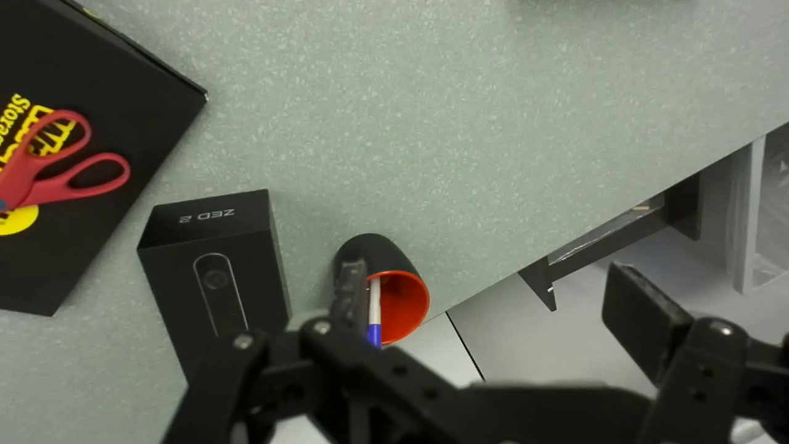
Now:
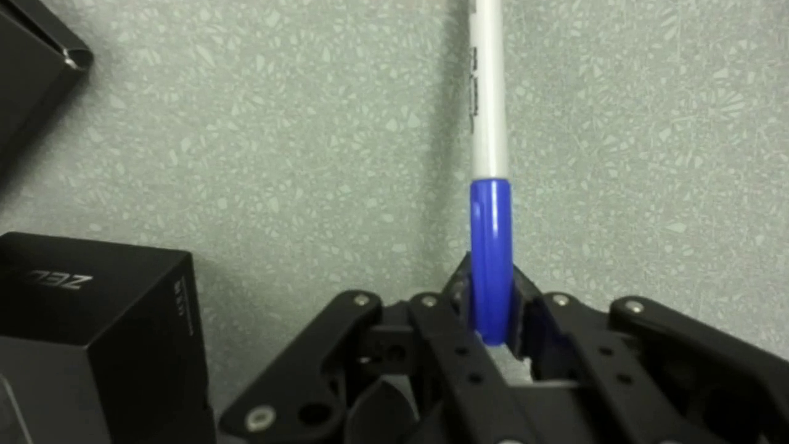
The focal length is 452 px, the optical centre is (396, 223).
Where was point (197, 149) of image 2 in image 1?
[267, 130]
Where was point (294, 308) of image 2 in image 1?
[326, 206]
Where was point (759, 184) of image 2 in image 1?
[520, 91]
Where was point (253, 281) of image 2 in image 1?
[303, 196]
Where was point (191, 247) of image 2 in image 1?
[267, 186]
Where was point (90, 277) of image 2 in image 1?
[233, 209]
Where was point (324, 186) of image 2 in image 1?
[335, 135]
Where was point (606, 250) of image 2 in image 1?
[468, 134]
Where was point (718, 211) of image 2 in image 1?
[508, 106]
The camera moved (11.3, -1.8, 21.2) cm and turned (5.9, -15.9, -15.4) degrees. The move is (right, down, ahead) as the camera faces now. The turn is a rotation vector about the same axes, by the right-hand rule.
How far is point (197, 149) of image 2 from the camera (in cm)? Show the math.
In image 1: (267, 130)
Lens distortion: small
Without the rotation = (267, 130) rotated by (-5.9, 15.9, 15.4) degrees = (417, 167)
Parallax in x = 417 - 197 = 220 px
Pixels from centre = 417 - 396 = 21 px
Depth = (focal length × move right - pixels from centre × move ahead) / parallax = (452 × 11.3 - 21 × 21.2) / 220 = (5107.6 - 445.2) / 220 = 4662.4 / 220 = 21.2 cm
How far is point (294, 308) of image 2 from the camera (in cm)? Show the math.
In image 1: (326, 206)
Lens distortion: small
Without the rotation = (326, 206) rotated by (-5.9, 15.9, 15.4) degrees = (452, 251)
Parallax in x = 452 - 294 = 158 px
Pixels from centre = 452 - 396 = 56 px
Depth = (focal length × move right - pixels from centre × move ahead) / parallax = (452 × 11.3 - 56 × 21.2) / 158 = (5107.6 - 1187.2) / 158 = 3920.4 / 158 = 24.8 cm
